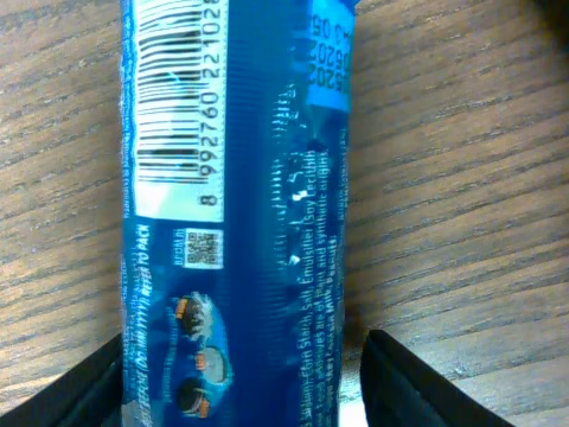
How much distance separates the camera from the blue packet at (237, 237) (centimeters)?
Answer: It's roughly 5.9 cm from the lens.
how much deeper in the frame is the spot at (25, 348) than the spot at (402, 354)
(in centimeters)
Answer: It's 2.2 cm farther away.
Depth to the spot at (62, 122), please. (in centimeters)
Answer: 9.8 cm from the camera.
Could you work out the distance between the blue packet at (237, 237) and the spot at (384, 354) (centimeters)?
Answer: My estimate is 4.4 cm.
